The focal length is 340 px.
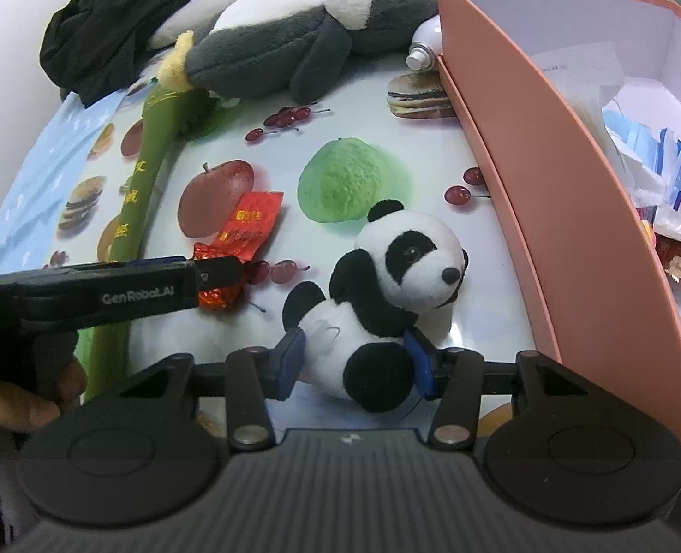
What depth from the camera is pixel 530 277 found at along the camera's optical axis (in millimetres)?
169

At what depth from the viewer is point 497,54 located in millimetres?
142

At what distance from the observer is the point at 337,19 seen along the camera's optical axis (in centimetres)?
27.3

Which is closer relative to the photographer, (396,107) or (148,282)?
(148,282)

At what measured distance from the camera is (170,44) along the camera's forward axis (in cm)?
51.6

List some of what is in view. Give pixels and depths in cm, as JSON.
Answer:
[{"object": "black garment", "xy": [103, 33], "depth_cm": 43.9}, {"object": "small panda plush", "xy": [393, 292], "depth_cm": 13.8}, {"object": "orange box", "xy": [499, 153], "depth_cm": 18.6}]

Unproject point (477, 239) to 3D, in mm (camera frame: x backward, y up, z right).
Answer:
(-216, 24, 92)

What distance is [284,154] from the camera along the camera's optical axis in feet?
0.97

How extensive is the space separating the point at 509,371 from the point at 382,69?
13.70 inches

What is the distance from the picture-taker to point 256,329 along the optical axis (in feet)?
0.74

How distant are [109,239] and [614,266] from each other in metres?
0.41

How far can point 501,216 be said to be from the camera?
20.7cm

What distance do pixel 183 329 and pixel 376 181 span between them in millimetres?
187

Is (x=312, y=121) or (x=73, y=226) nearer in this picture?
(x=312, y=121)

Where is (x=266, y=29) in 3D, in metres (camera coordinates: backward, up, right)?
(-0.256, 0.231, -0.073)

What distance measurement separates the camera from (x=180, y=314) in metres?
0.25

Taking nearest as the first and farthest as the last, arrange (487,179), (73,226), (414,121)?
1. (487,179)
2. (414,121)
3. (73,226)

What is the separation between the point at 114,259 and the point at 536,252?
0.32m
